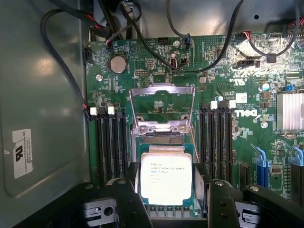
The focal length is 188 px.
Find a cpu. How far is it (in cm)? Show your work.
Location: (166, 178)
Edges: (165, 205), (166, 144)
Span in pixels = √((166 − 165)² + (205 − 144)²) = 61 px
Real span ≈ 4.5 cm
Distance = focal length × real span ÷ span in pixels = 188 × 4.5 ÷ 61 = 13.9 cm
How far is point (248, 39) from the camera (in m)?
0.200
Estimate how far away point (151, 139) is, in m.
0.218
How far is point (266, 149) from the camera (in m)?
0.221
